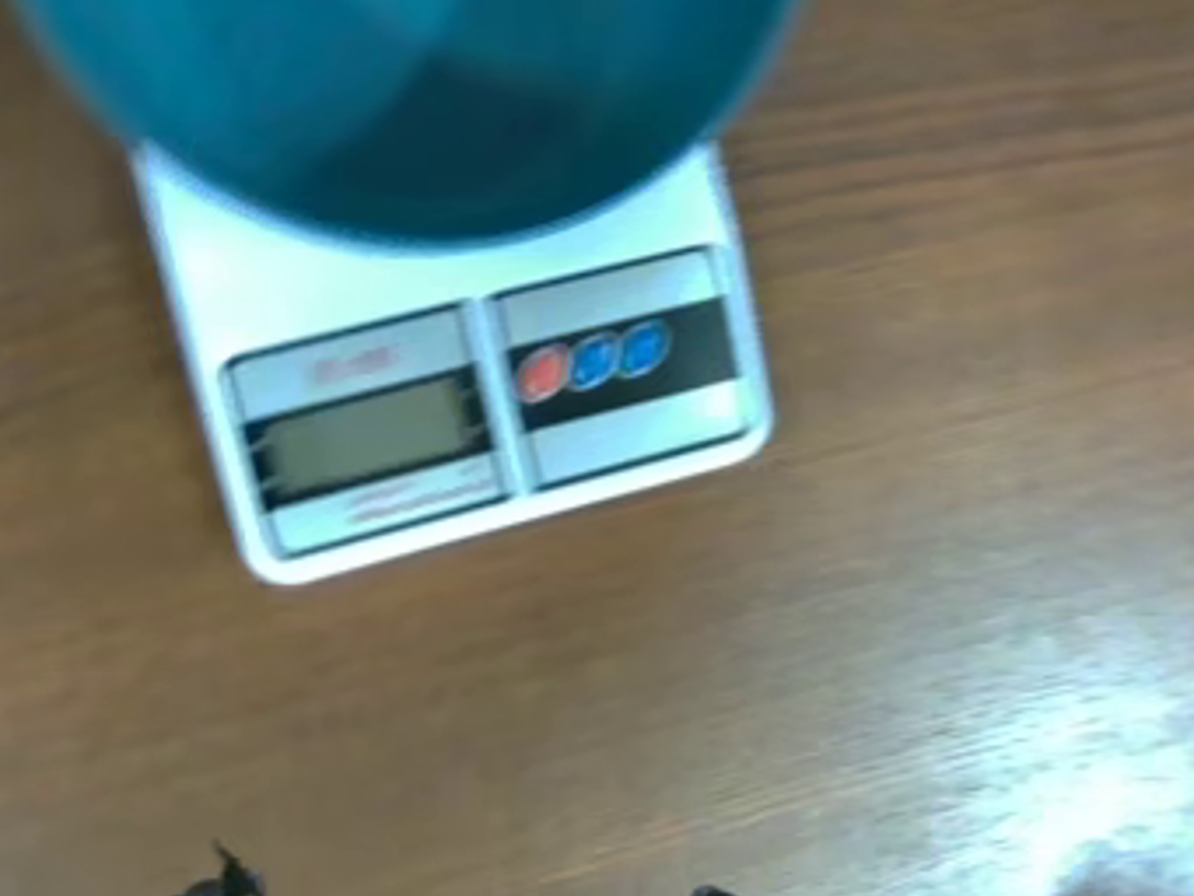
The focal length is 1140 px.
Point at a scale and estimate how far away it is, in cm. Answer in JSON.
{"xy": [449, 390], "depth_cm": 31.1}
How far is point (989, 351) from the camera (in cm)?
35.8
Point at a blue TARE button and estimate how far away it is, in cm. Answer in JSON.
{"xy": [649, 334], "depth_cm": 31.9}
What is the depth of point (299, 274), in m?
0.300
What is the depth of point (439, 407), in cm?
31.1
